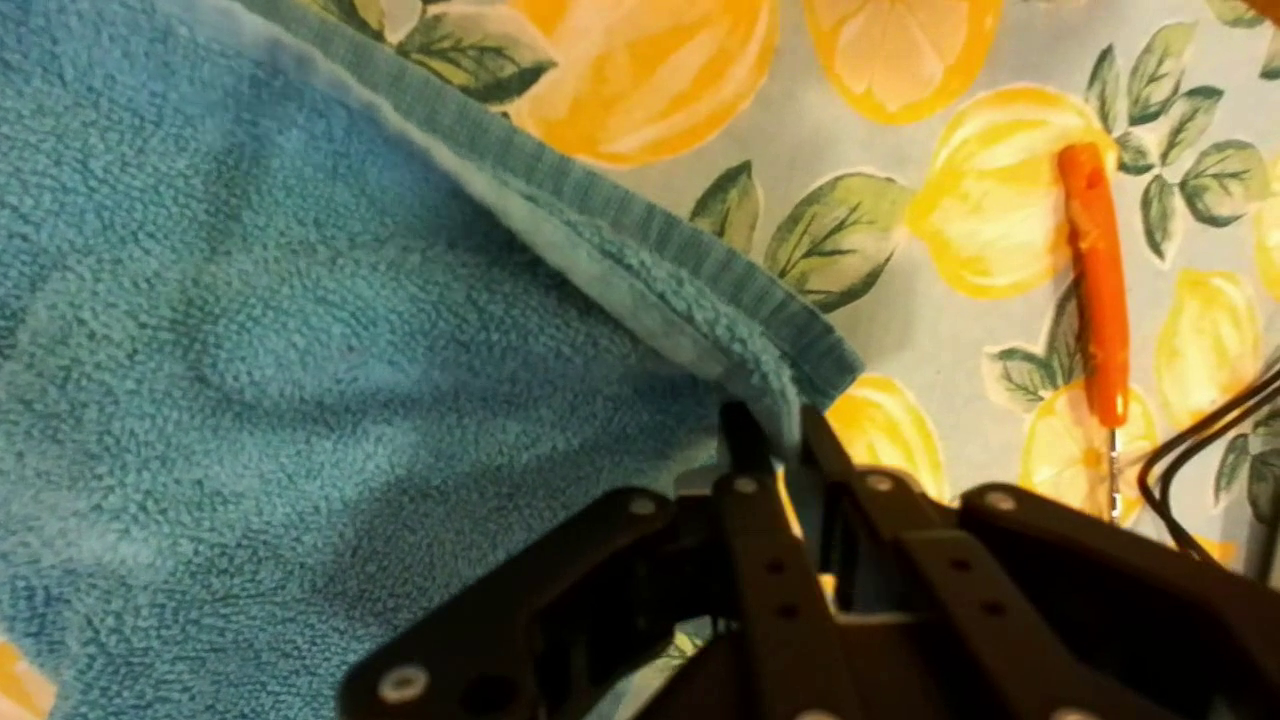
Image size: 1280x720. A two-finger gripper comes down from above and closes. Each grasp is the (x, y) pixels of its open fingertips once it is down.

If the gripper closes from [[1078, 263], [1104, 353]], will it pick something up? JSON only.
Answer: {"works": false, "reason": "too_narrow"}

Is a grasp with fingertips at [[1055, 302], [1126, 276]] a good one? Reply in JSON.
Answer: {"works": true}

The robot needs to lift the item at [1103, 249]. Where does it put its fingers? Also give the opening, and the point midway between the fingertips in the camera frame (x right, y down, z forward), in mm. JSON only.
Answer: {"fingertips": [[1057, 346], [1125, 273]], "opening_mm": 38, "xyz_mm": [159, -20, 262]}

